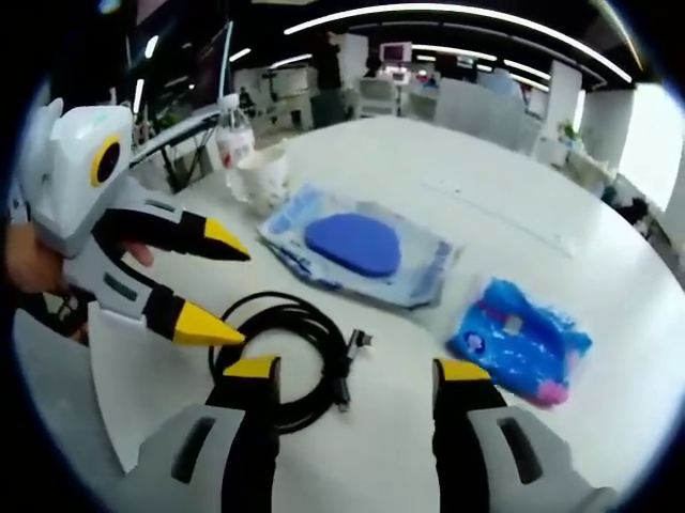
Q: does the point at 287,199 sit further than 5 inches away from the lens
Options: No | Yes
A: Yes
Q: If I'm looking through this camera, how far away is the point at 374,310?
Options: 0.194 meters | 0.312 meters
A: 0.194 meters
